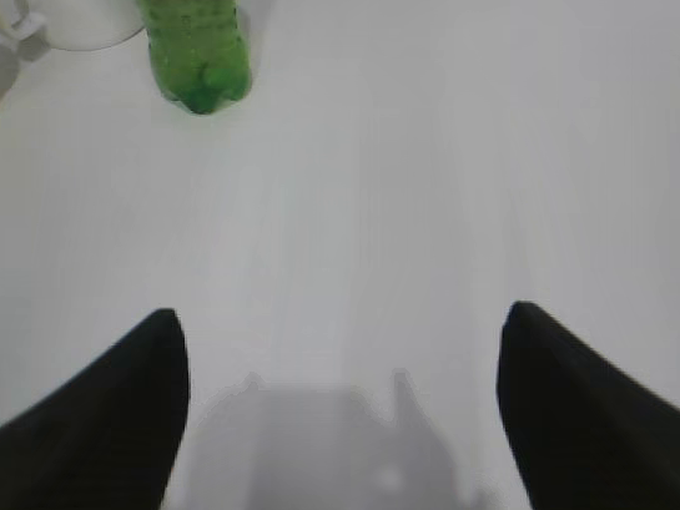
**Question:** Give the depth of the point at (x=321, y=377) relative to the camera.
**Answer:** 261 mm

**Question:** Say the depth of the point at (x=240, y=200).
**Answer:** 312 mm

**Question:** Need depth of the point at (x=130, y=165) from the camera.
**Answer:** 325 mm

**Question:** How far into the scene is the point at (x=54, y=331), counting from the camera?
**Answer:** 272 mm

